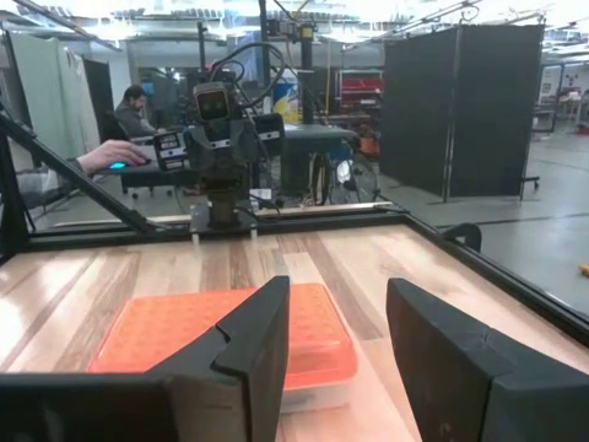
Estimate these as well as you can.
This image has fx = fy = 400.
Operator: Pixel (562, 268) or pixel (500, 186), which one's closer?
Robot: pixel (562, 268)
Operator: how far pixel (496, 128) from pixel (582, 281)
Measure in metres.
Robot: 2.00
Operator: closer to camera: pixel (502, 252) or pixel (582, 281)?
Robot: pixel (582, 281)
